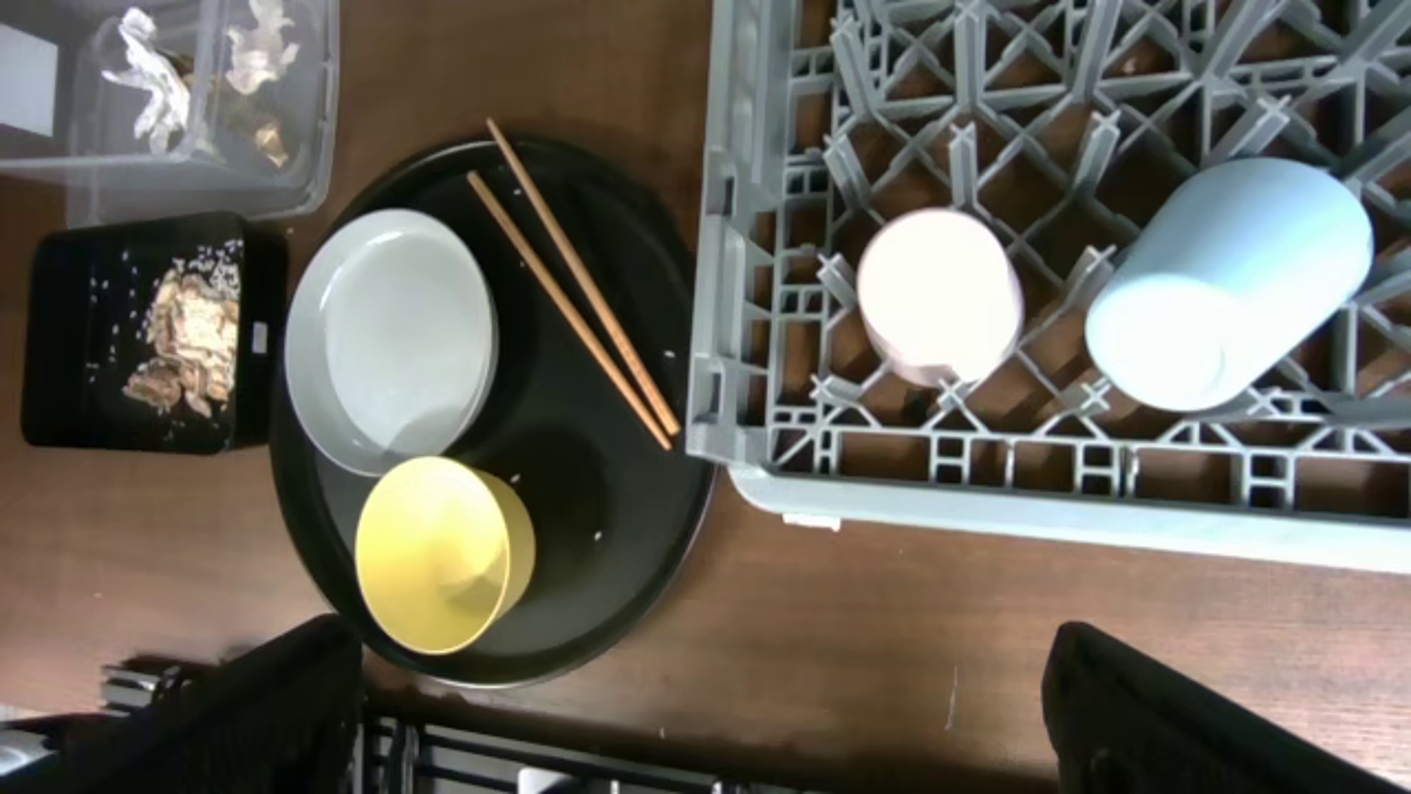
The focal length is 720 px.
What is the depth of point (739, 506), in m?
0.422
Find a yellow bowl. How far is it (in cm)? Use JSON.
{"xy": [444, 552], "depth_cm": 48.9}
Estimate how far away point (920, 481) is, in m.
0.368
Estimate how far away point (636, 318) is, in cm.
45.2
